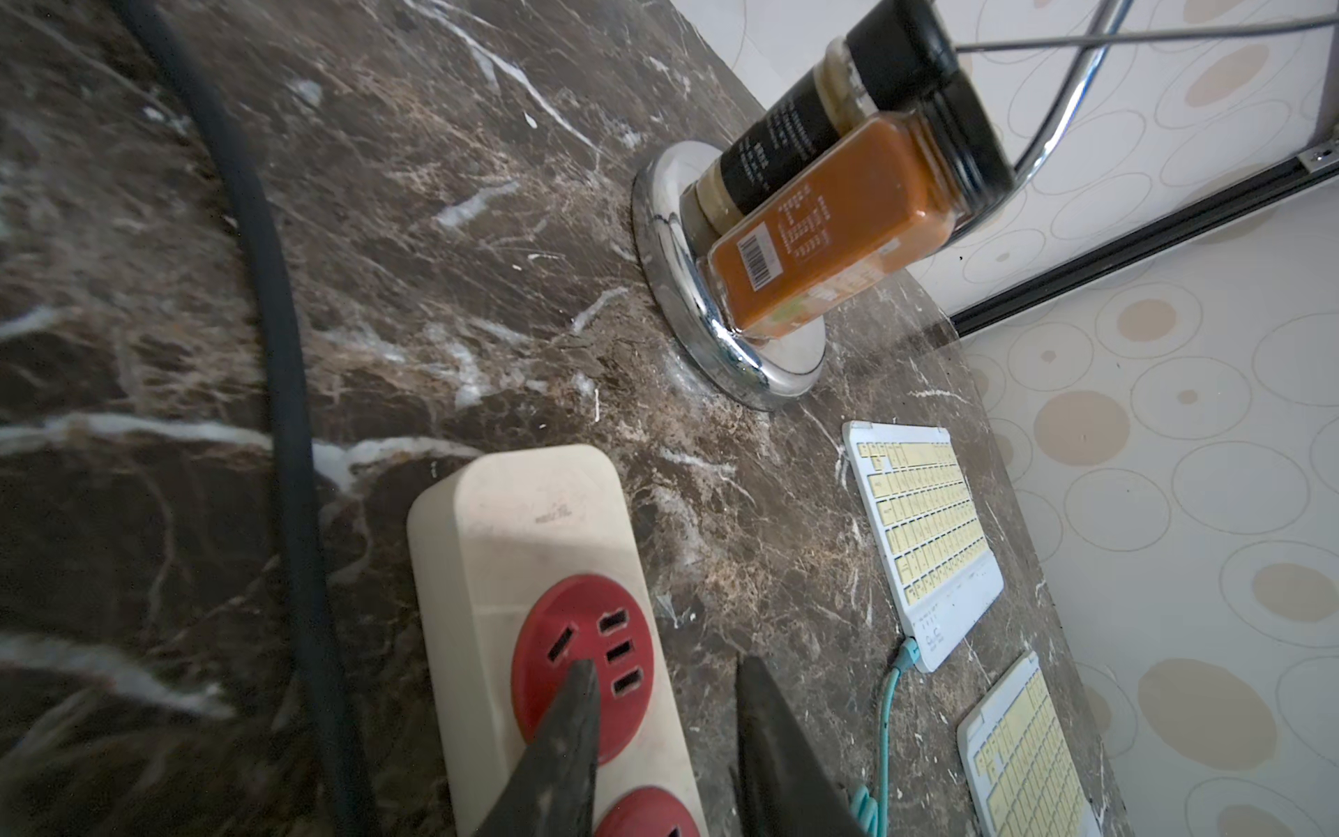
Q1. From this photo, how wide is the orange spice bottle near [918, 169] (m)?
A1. about 0.048 metres

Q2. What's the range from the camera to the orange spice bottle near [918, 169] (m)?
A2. about 0.156 metres

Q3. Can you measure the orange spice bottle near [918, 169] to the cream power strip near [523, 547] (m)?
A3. about 0.165 metres

